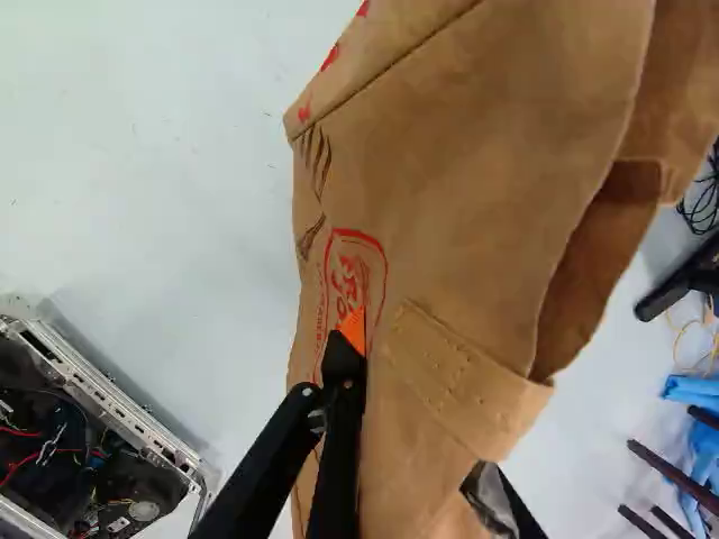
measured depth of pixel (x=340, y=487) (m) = 0.087
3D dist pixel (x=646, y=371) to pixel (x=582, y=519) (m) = 0.756
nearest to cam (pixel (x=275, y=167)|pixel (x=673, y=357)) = pixel (x=275, y=167)
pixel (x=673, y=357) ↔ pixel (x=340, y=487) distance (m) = 1.553
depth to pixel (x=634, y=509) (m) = 1.269
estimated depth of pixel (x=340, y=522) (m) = 0.078
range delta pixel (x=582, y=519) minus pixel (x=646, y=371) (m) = 0.165
